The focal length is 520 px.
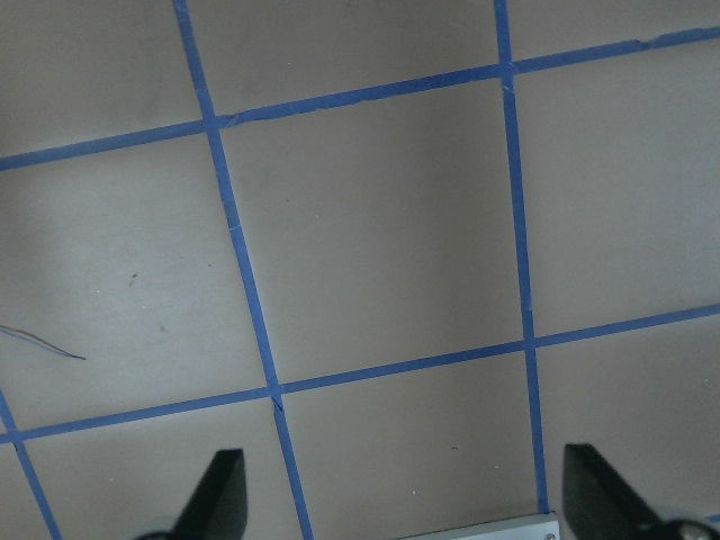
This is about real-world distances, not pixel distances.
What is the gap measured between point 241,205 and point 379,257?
0.408 ft

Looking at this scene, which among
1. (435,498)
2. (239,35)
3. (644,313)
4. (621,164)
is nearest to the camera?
(239,35)

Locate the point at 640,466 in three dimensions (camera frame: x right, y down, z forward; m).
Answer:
(0.281, 0.198, 0.527)

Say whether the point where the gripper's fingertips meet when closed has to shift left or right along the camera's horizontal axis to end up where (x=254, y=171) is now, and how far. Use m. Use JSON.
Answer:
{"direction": "left", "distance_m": 0.100}

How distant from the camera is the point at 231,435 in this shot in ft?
1.627

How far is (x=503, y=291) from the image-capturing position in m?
0.467

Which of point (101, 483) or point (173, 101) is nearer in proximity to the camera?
point (173, 101)

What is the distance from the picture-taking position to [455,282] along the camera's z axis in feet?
1.518

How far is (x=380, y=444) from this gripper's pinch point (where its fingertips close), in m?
0.364

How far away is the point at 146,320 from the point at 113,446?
13.5 centimetres

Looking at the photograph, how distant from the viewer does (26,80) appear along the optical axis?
401 mm

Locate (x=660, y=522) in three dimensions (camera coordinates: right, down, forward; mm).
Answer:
(63, 54, 110)

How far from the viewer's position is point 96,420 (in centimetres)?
48.5

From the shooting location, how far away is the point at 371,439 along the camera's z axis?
504mm

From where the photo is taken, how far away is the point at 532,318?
1.561 ft

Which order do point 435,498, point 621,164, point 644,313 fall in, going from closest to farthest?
point 621,164 → point 644,313 → point 435,498

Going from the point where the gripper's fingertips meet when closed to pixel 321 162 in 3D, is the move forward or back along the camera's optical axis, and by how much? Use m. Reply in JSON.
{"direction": "forward", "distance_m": 0.268}

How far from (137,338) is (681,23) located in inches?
20.53

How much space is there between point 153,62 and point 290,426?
33.5 centimetres

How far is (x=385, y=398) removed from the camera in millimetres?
492

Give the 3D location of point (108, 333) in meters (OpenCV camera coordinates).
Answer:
(-0.224, 0.056, 0.461)

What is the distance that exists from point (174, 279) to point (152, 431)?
0.153 metres

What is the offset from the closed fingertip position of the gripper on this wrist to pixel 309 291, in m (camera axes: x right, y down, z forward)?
(-0.058, -0.038, 0.299)

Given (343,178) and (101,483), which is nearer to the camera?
(343,178)

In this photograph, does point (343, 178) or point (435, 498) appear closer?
point (343, 178)

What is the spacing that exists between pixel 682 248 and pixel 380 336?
279 mm

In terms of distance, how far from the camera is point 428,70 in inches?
16.23
